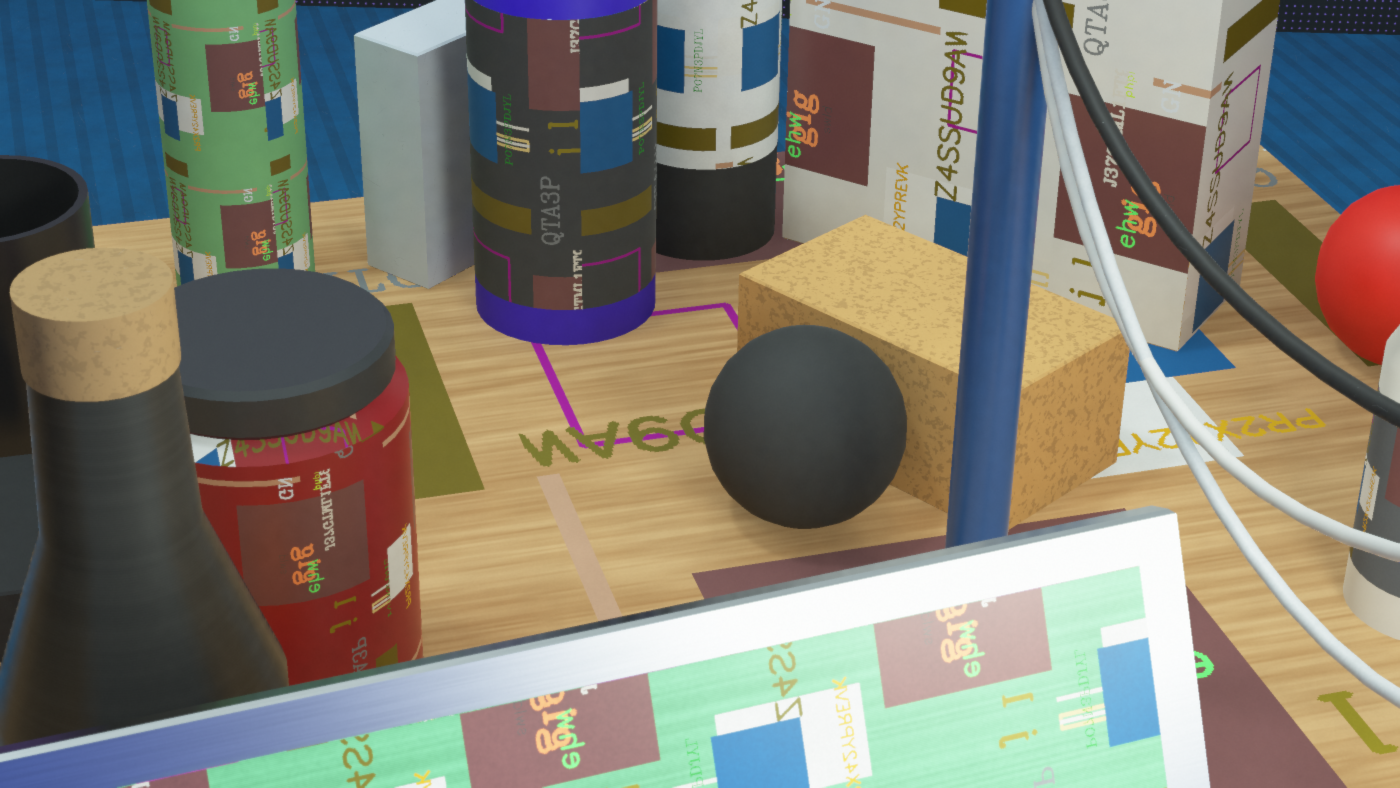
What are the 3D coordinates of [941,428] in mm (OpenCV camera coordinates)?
(80, 11, 809)

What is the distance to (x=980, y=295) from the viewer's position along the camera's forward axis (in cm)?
66.5

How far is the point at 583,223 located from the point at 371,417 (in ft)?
0.802

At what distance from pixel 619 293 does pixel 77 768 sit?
1.774 ft

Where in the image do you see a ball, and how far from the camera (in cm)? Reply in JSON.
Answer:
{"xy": [805, 426], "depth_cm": 77.2}

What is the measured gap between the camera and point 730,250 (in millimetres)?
981

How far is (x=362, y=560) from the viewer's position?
677mm

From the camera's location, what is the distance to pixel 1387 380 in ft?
2.422

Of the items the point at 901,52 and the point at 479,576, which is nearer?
the point at 479,576

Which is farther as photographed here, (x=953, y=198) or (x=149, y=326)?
(x=953, y=198)

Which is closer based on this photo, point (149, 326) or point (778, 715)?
point (778, 715)

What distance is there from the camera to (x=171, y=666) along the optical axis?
48.3cm

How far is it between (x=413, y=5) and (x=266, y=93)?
2592mm

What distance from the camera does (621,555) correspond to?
79.8cm

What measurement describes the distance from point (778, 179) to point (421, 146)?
185 millimetres

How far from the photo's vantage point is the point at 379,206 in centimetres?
95.3

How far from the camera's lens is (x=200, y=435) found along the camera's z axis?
0.650 m

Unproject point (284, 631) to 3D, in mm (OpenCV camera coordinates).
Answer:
(-114, 65, 675)
